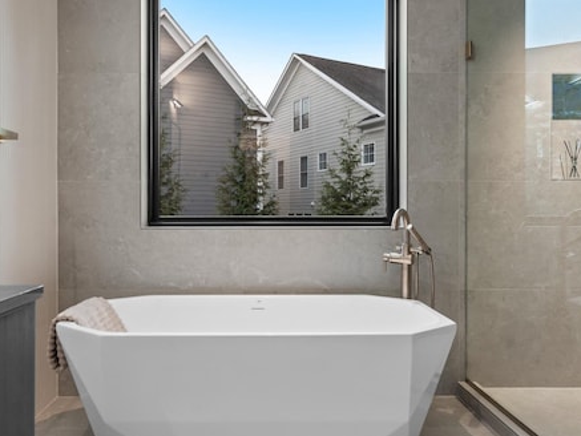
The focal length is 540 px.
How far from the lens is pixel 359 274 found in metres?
2.90

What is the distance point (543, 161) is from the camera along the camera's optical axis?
227cm

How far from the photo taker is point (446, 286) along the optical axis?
294 cm

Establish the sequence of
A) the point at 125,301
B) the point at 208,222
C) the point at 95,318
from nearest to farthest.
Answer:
the point at 95,318
the point at 125,301
the point at 208,222

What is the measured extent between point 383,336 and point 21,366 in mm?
1194

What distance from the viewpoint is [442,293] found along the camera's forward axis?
2934mm

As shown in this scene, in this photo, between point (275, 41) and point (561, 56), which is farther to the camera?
point (275, 41)

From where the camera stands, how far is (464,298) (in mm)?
2935

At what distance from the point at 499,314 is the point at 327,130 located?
135 centimetres

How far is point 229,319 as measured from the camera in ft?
8.66

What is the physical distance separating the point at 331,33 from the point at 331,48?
8cm

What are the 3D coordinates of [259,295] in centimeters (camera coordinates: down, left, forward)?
(40, 16, 272)

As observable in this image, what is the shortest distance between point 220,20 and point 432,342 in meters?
2.17

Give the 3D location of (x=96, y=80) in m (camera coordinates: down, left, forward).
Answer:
(-0.73, 1.03, 2.80)

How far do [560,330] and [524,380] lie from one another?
0.34 m

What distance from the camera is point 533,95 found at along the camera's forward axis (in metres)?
2.36

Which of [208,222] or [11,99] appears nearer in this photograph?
[11,99]

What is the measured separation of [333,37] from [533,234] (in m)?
1.57

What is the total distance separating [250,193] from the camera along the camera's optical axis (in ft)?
10.1

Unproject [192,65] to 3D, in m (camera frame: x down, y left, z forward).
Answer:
(-0.88, 0.57, 3.08)

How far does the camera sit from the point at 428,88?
292 cm

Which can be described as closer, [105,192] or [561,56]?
[561,56]

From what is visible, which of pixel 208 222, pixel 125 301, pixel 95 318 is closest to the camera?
pixel 95 318
